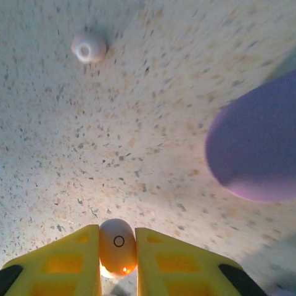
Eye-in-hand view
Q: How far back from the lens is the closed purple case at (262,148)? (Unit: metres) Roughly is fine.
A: 0.08 m
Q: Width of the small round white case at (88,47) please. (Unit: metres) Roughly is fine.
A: 0.02 m
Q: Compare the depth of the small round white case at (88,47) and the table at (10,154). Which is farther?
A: the table
